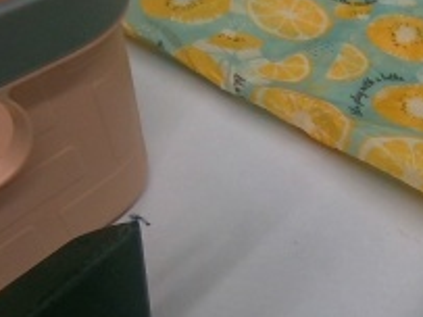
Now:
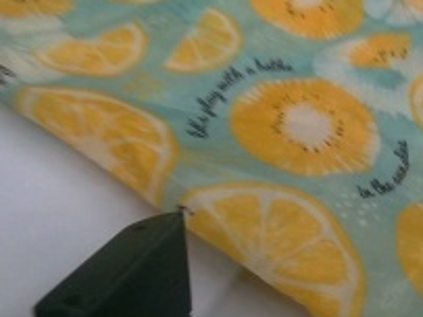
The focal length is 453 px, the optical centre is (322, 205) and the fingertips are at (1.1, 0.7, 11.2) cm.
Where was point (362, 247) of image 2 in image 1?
out of view
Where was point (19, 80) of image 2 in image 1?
[251, 84]
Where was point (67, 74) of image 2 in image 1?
[273, 81]
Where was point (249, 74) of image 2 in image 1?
[377, 81]
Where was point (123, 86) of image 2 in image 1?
[305, 88]
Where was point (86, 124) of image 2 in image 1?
[298, 105]
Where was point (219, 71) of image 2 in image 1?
[360, 80]
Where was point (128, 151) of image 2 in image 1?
[325, 118]
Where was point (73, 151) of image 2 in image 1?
[285, 123]
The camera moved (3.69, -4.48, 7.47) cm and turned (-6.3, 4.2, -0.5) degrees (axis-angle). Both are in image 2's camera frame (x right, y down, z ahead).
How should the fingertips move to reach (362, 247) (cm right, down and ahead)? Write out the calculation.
In image 1: out of view, so can't triangulate
Depth by eye ≈ 12.1 cm
Right of the camera = (x - centre x) * depth / focal length = (362 - 322) * 12.1 / 453 = 1.1 cm
Down from the camera = (y - centre y) * depth / focal length = (247 - 205) * 12.1 / 453 = 1.1 cm
Offset = (right, down, depth) - fingertips = (1.1, 1.1, 12.1) - (1.1, 0.7, 11.2) = (0.0, 0.4, 0.9) cm
Between the fingers? maybe
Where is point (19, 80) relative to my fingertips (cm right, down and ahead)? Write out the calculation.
In image 1: (251, 84)
Lens distortion: small
Without the rotation = (251, 84) rotated by (6.3, -4.2, 0.5) degrees = (215, 26)
Disparity in x = 215 - 19 = 196 px
Pixels from centre = 215 - 322 = -107 px
Depth = (focal length * move right - pixels from centre * move ahead) / disparity = (453 * 3.69 - (-107) * 7.47) / 196 = (1671.57 - (-799.29)) / 196 = 2470.86 / 196 = 12.6 cm
Right of the camera = (x - centre x) * depth / focal length = (19 - 322) * 12.6 / 453 = -8.4 cm
Down from the camera = (y - centre y) * depth / focal length = (80 - 205) * 12.6 / 453 = -3.5 cm
Offset = (right, down, depth) - fingertips = (-8.4, -3.5, 12.6) - (1.1, 0.7, 11.2) = (-9.5, -4.2, 1.4) cm
Between the fingers? no
